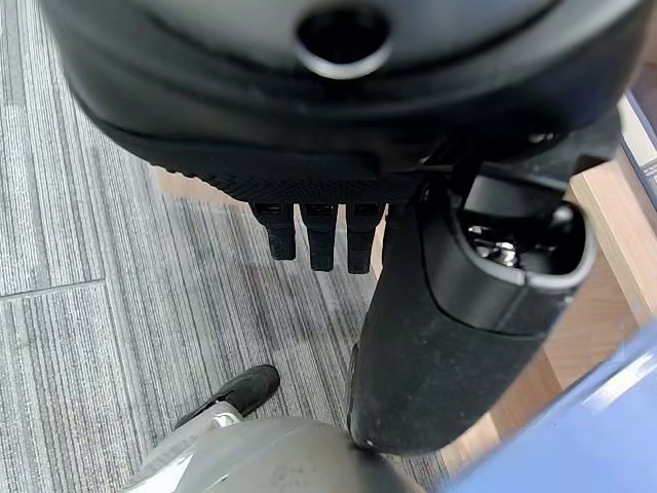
Operator: Would you say the spot at pixel (319, 241) lies more than 6.8 centimetres from where the camera is? Return a boolean.
Robot: true
Operator: What is the Euclidean distance between the spot at pixel (23, 58) and the spot at pixel (319, 241)? Round it.
Robot: The segment joining the spot at pixel (23, 58) and the spot at pixel (319, 241) has a length of 82 centimetres.
Operator: How far is the spot at pixel (314, 415) located from the spot at pixel (188, 53)? Round it.
Robot: The distance of the spot at pixel (314, 415) from the spot at pixel (188, 53) is about 62 centimetres.
Operator: what's the real distance the spot at pixel (473, 418) to the spot at pixel (235, 195)
Round it.
Robot: The estimated distance from the spot at pixel (235, 195) to the spot at pixel (473, 418) is 9 centimetres.
Operator: which one closer to camera, the spot at pixel (188, 53) or the spot at pixel (473, 418)?
Robot: Of the spot at pixel (188, 53) and the spot at pixel (473, 418), the camera is closer to the spot at pixel (188, 53).
Operator: If I'm looking through this camera, how far away is the spot at pixel (457, 223)? Round it.
Robot: The spot at pixel (457, 223) sits 6 centimetres from the camera.
Operator: Estimate the extra distance from the camera to the spot at pixel (314, 415) compared with the spot at pixel (235, 195). Round it.
Robot: The camera's distance to the spot at pixel (314, 415) is greater than its distance to the spot at pixel (235, 195) by 49 centimetres.
Operator: What's the range from the camera to the spot at pixel (23, 58)? Round it.
Robot: Looking through the camera, the spot at pixel (23, 58) is about 57 centimetres away.
